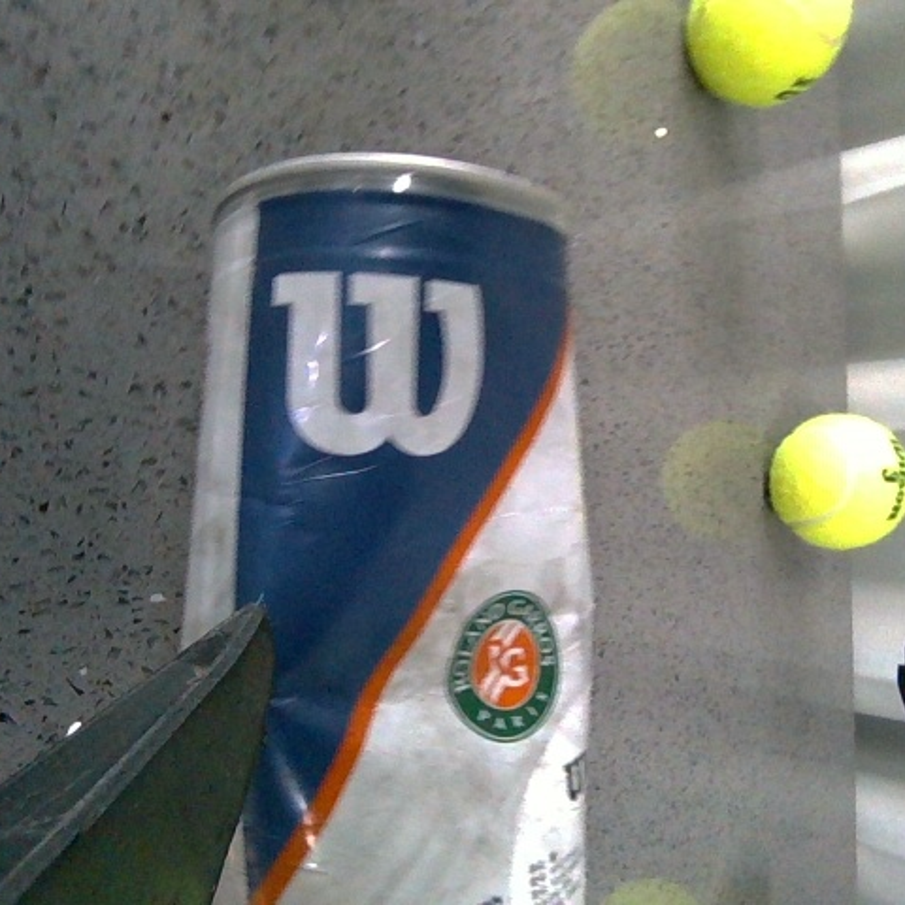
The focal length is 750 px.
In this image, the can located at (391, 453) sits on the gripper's left.
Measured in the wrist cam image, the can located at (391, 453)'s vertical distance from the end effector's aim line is one centimetre up.
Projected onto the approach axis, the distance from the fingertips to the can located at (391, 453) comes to three centimetres.
